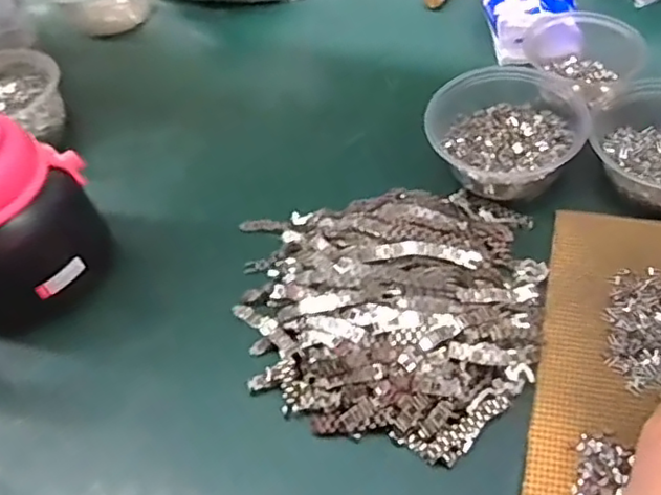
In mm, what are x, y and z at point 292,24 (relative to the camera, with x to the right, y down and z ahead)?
(-39, -256, 761)

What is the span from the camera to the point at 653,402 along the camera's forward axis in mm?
405

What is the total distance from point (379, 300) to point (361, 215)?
9.4cm

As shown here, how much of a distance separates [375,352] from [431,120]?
0.683ft

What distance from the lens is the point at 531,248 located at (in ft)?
1.694

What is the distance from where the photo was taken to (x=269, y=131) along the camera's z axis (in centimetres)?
68.0

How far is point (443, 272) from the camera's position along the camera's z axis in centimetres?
46.5

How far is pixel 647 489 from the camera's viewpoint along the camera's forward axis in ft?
1.035

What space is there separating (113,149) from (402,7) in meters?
0.341

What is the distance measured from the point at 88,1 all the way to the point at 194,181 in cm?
28.9

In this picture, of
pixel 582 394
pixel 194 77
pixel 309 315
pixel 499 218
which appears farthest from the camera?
pixel 194 77

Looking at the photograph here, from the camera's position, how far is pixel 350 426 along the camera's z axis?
0.452m

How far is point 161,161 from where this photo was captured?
65.9 cm

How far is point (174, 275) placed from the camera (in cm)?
62.3

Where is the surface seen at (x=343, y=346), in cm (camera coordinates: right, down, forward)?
(1.2, 6.6, 45.5)

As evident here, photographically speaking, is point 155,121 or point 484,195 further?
point 155,121

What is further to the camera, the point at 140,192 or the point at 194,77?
the point at 194,77

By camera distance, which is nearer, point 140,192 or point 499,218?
point 499,218

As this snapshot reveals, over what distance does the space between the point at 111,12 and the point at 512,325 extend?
1.907 feet

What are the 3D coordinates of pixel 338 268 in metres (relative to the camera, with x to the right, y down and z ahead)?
(0.009, 0.014, 0.475)

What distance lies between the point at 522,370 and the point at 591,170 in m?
0.203

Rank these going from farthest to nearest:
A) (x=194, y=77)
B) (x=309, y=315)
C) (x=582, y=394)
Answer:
(x=194, y=77), (x=309, y=315), (x=582, y=394)

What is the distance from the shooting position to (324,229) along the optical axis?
0.528 m
